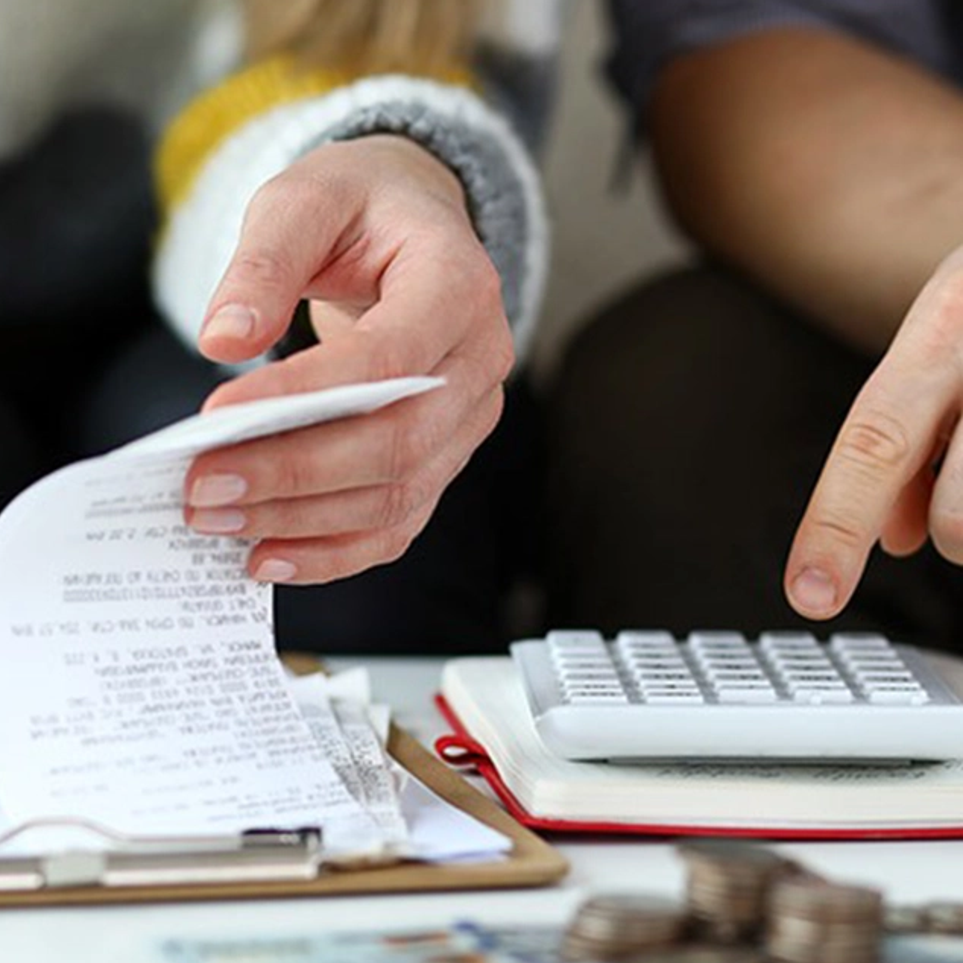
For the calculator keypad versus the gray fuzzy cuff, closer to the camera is the calculator keypad.
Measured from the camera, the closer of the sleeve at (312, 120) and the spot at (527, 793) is the spot at (527, 793).
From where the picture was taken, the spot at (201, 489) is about six hundred five millimetres away.
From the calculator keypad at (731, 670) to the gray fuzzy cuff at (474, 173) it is one hundred eighty-one millimetres.
